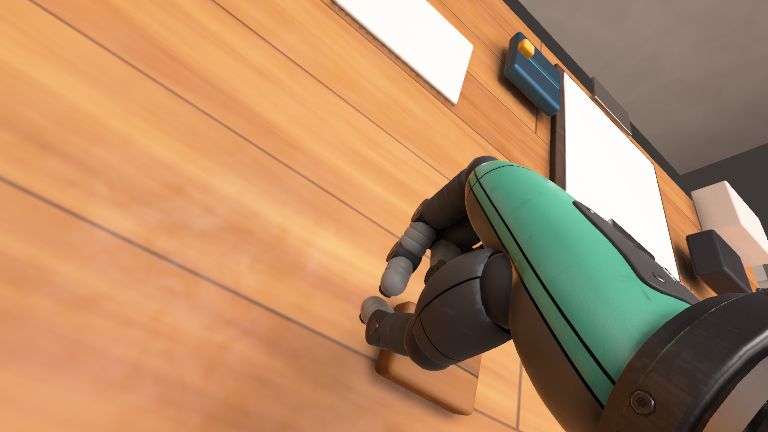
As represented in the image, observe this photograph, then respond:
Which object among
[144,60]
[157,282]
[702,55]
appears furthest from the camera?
[702,55]

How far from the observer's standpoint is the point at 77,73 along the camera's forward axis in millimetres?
225

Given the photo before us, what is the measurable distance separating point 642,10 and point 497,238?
391.7cm

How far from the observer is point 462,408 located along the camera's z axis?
265 mm

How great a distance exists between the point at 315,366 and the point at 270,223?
111 millimetres

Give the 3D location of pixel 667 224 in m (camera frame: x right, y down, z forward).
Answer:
(0.607, 0.018, 0.719)

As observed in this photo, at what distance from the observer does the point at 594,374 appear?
65 mm

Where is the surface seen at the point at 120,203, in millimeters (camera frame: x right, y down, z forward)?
(-166, -8, 212)

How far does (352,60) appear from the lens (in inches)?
14.95

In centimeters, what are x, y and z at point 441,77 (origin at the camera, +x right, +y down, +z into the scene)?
(7.8, -18.7, 45.3)

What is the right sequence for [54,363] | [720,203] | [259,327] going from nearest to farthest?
[54,363] < [259,327] < [720,203]

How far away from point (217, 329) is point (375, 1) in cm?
42.3

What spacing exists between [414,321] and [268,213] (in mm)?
177

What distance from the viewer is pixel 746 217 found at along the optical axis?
873mm

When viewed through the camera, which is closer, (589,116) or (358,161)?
(358,161)

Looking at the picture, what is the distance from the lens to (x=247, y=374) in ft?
0.71

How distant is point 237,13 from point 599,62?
392.0 centimetres

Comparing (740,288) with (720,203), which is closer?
(740,288)

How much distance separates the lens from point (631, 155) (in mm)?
742

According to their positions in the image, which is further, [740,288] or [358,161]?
[740,288]

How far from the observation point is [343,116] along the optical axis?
34.1 cm

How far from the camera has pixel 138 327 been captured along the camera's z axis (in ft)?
0.64

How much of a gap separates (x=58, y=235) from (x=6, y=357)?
0.06 meters
